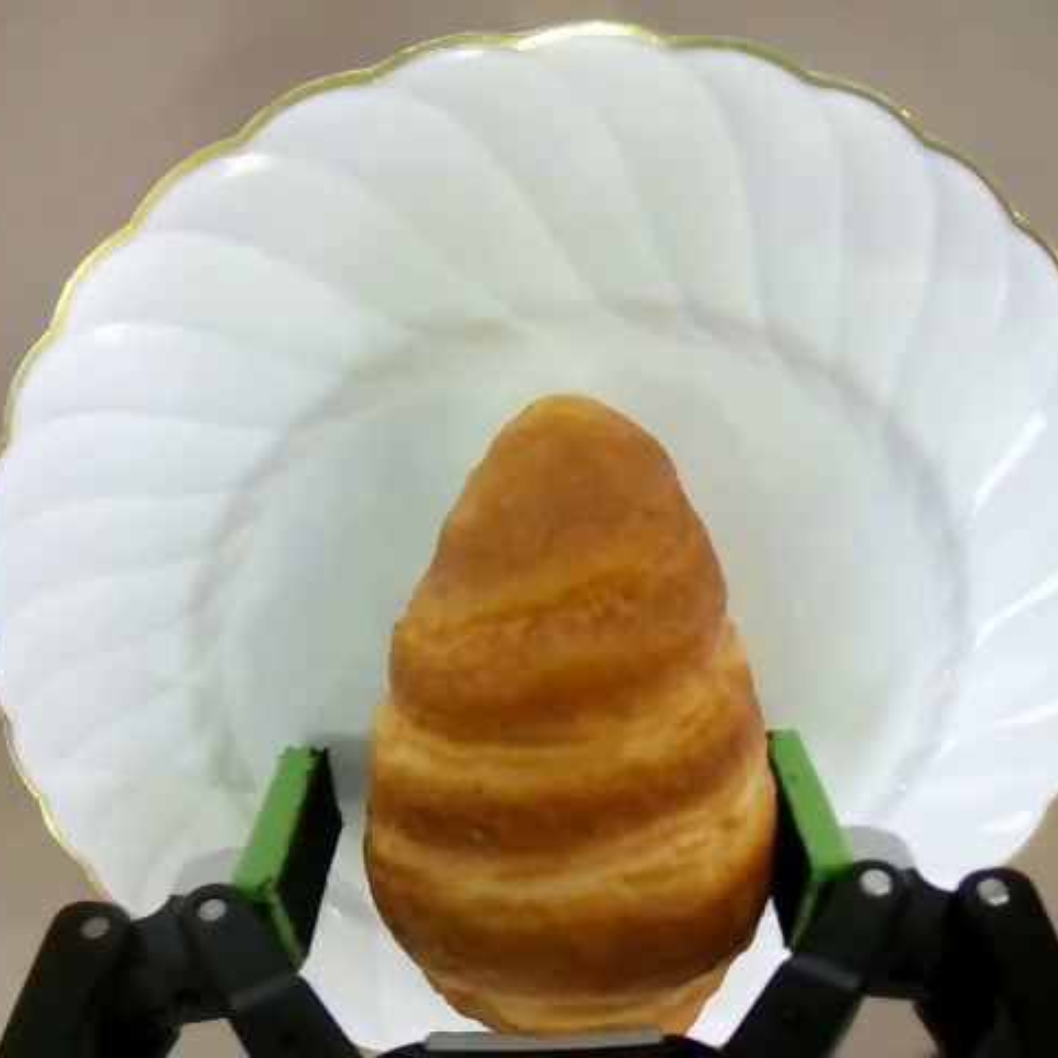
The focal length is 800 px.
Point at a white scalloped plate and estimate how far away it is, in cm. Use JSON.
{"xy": [699, 232], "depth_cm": 10.5}
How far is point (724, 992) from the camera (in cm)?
16.9
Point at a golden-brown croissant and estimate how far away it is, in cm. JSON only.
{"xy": [571, 838], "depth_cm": 10.3}
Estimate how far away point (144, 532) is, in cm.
12.2
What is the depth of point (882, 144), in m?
0.09
